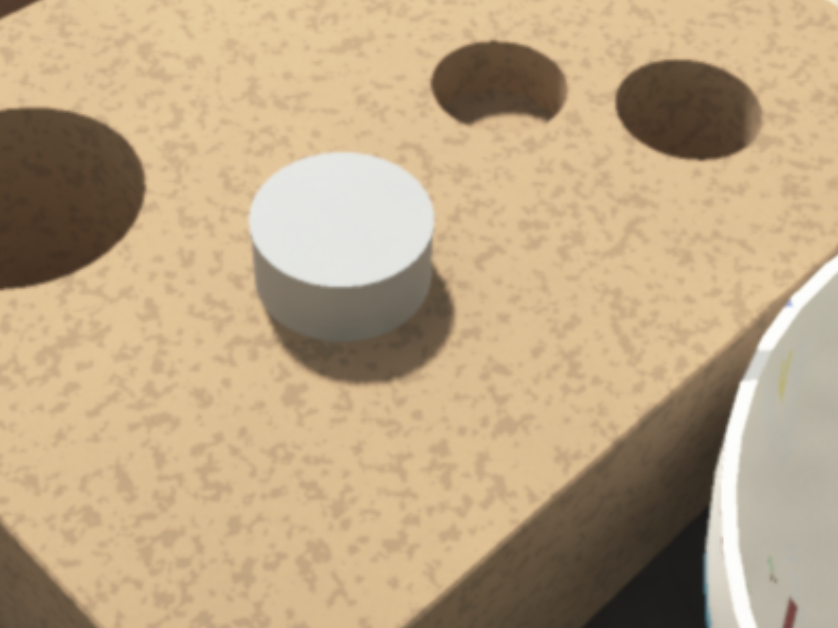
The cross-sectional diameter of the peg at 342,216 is 3 centimeters.
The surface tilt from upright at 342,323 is 0 deg.
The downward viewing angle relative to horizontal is 51 deg.
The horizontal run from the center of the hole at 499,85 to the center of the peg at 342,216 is 5 centimeters.
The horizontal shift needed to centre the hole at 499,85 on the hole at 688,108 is 3 centimeters.
